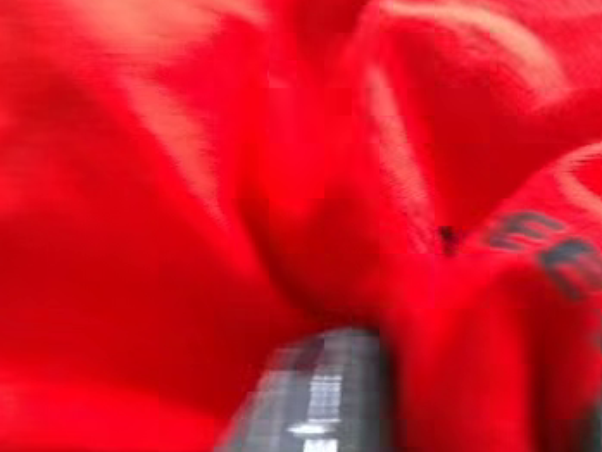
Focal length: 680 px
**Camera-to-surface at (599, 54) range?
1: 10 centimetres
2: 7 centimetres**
1: 10 centimetres

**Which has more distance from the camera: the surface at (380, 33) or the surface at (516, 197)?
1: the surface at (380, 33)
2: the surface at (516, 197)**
1: the surface at (380, 33)

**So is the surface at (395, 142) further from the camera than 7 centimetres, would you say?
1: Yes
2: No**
1: Yes

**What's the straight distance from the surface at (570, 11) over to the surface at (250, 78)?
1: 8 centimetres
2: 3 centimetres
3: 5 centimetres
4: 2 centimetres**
3: 5 centimetres

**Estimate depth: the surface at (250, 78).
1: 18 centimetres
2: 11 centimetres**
2: 11 centimetres

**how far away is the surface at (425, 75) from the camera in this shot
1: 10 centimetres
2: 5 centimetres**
1: 10 centimetres

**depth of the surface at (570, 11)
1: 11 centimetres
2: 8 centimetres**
1: 11 centimetres

